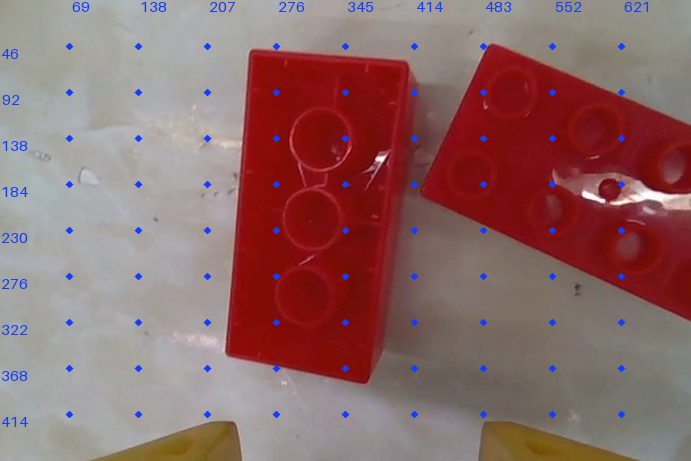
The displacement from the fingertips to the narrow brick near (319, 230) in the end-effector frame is 0.8 cm to the left, 3.1 cm up and 2.7 cm forward.
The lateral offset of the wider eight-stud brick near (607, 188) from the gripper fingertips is 4.5 cm to the right.
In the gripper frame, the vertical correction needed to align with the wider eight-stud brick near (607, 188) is 4.2 cm up.
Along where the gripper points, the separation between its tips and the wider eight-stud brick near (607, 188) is 2.1 cm.
